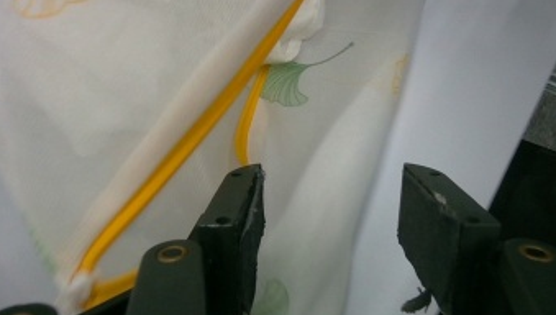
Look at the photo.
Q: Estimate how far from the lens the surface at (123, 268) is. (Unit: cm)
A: around 14.9 centimetres
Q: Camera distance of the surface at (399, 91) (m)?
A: around 0.187 metres
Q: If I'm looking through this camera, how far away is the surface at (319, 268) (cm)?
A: around 14.8 centimetres
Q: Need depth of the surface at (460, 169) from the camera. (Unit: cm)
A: around 16.7 centimetres
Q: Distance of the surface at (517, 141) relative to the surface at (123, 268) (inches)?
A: around 7.7 inches
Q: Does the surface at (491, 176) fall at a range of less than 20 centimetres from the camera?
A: yes
